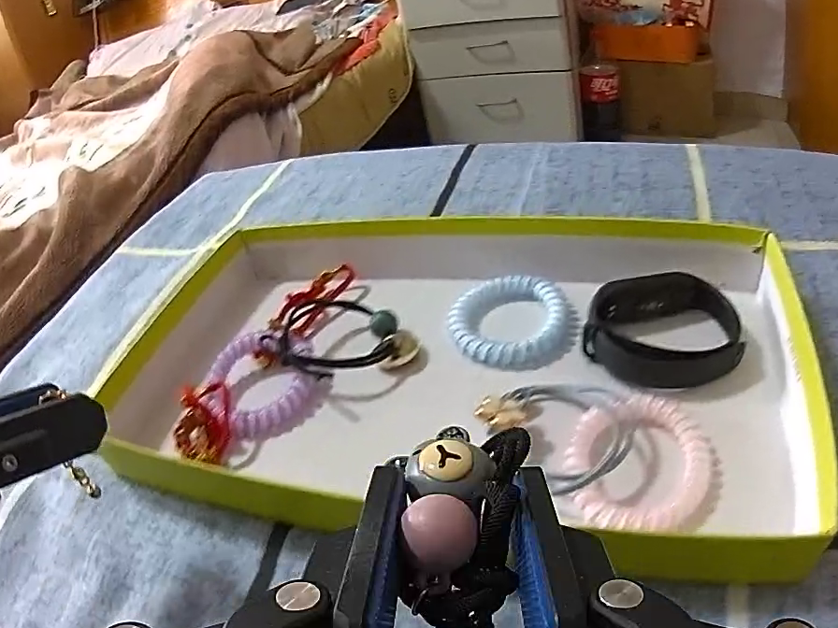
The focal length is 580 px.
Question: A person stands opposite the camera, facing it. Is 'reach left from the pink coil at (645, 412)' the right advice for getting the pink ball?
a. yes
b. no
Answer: b

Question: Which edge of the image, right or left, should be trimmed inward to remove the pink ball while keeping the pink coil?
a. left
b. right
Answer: a

